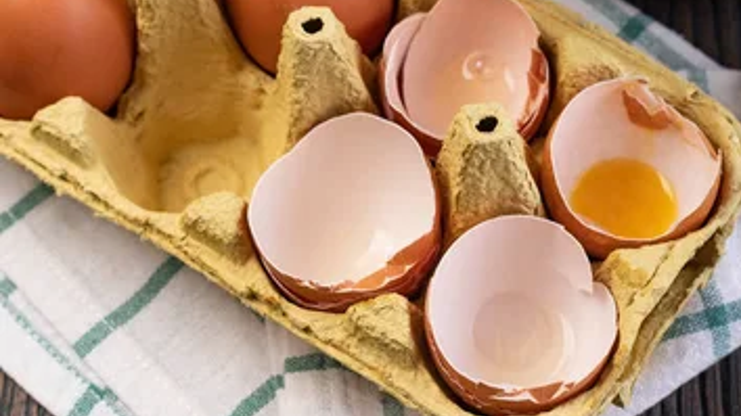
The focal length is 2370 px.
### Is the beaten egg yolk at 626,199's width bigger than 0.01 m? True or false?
true

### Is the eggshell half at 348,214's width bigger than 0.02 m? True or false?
true

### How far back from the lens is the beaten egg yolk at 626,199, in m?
~0.592 m

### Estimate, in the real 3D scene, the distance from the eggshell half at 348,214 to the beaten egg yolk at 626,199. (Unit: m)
~0.070 m

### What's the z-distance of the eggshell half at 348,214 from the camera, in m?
~0.593 m

